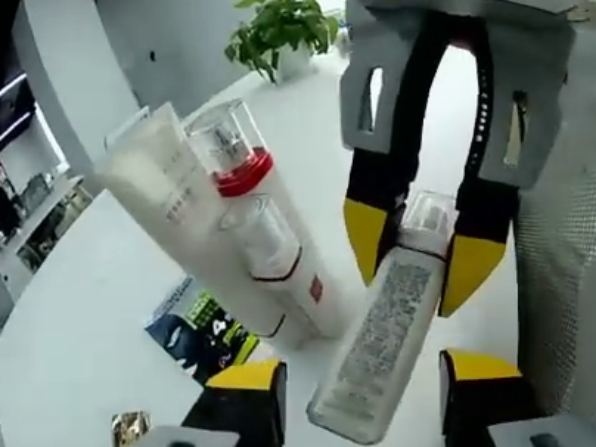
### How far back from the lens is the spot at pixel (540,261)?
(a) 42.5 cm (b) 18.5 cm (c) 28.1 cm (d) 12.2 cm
b

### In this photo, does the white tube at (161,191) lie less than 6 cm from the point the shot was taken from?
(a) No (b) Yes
a

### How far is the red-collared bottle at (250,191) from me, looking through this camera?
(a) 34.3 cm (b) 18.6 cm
b

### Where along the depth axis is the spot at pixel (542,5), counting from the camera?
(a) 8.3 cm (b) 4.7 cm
b

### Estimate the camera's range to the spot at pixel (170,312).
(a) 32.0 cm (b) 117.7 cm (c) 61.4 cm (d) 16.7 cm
a

